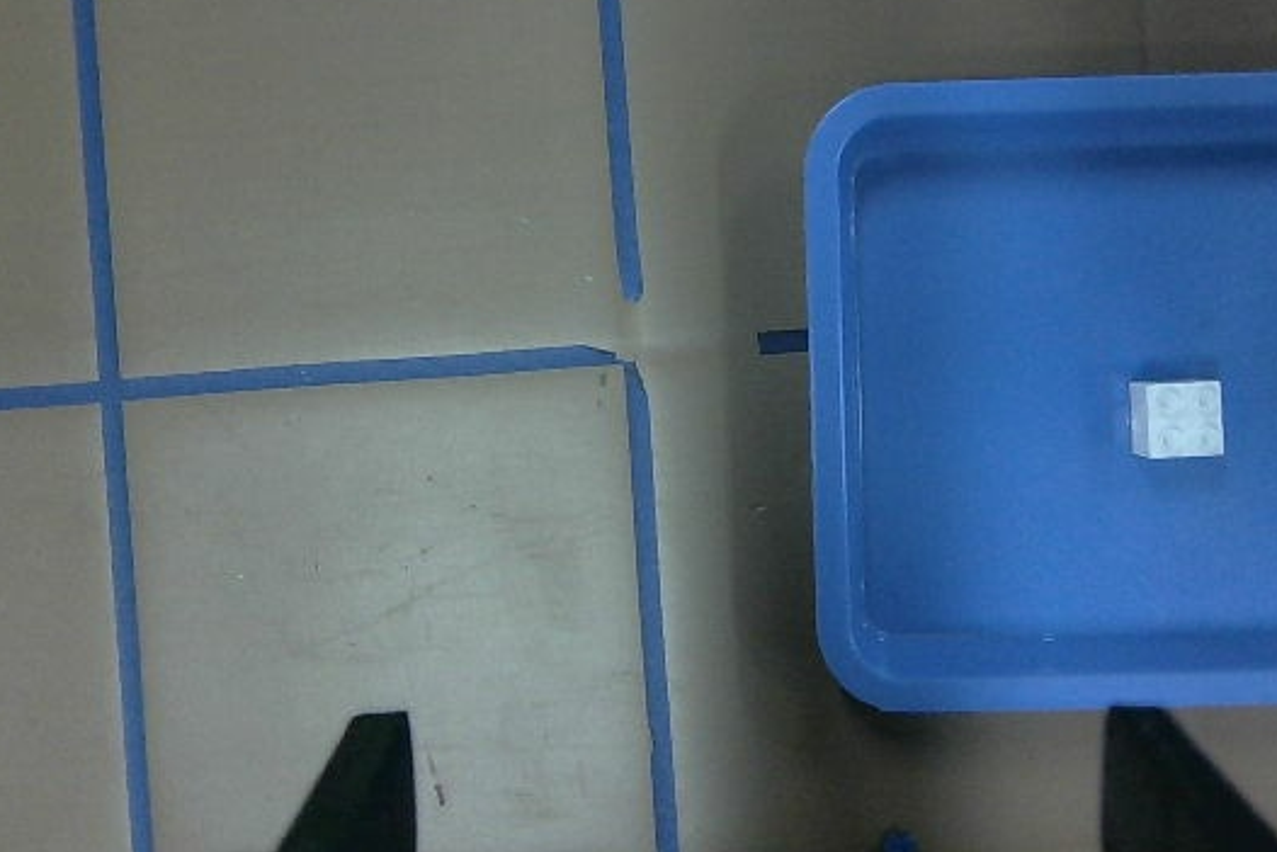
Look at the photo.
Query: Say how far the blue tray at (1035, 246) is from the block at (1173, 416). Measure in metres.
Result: ~0.093 metres
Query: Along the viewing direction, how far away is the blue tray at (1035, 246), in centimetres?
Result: It's about 50.3 centimetres away.
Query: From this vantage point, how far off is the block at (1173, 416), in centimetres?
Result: It's 48.2 centimetres away.
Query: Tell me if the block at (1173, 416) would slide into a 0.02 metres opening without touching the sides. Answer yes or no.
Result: No
